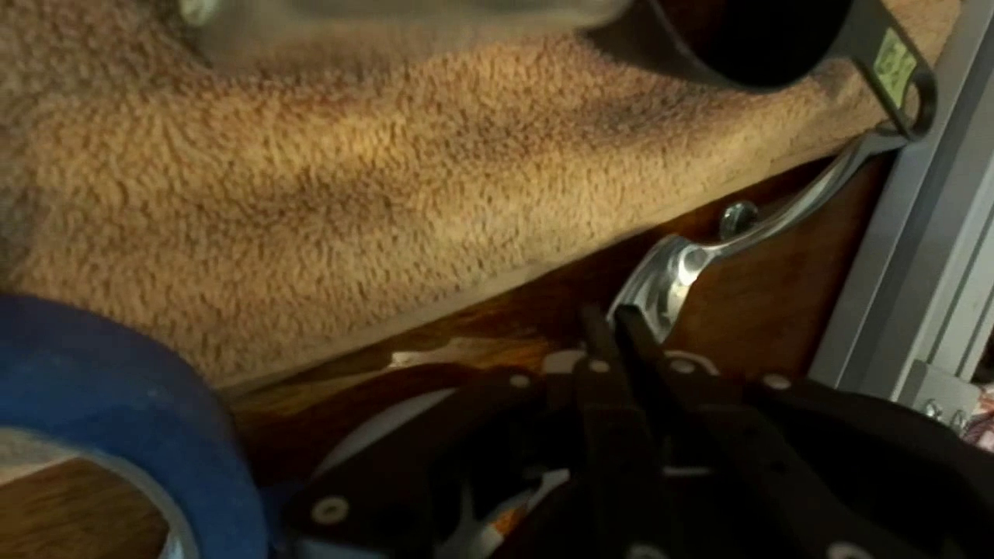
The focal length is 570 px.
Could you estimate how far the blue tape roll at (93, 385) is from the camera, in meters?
0.10 m.
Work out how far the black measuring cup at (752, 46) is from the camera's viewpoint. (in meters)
0.17 m.
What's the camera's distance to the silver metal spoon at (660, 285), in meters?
0.19 m.
